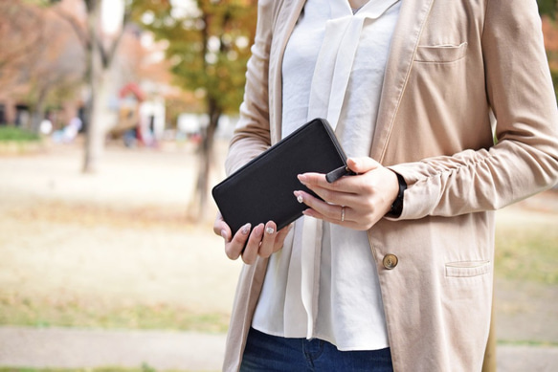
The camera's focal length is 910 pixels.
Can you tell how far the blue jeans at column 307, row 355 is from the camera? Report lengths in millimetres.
1317 millimetres.
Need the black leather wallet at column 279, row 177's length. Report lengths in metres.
0.198 metres.
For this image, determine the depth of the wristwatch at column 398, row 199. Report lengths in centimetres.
122.8 centimetres.
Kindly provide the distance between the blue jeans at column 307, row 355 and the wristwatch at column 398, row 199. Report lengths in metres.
0.272 metres.
